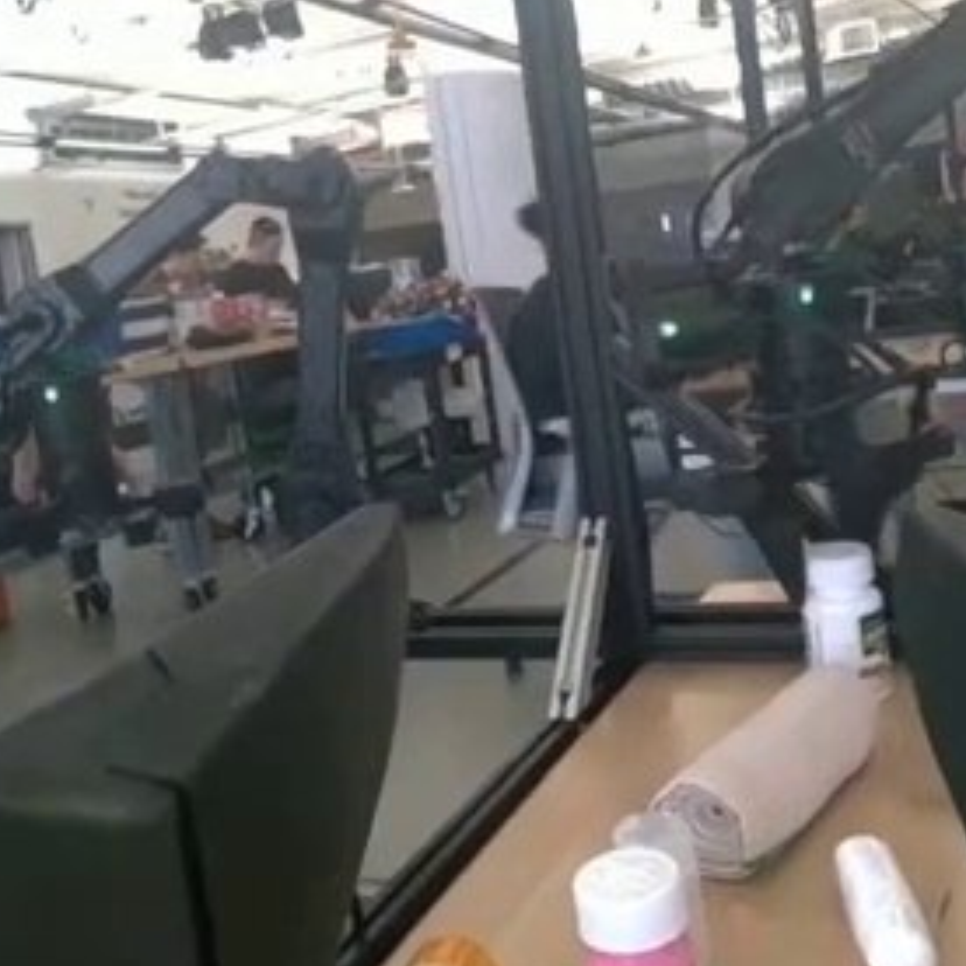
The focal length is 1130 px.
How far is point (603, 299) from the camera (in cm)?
81.0
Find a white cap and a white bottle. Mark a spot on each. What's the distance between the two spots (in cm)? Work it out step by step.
White cap: pixel (635, 908), depth ≈ 37.2 cm
White bottle: pixel (845, 610), depth ≈ 68.1 cm
Difference across the image ≈ 15.2 cm
Depth difference = 68.1 - 37.2 = 30.9 cm
Straight-line distance = sqrt(difference across the image^2 + depth difference^2) = sqrt(15.2^2 + 30.9^2) = 34.4 cm
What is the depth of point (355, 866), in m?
0.09
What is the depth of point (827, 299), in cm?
67.5
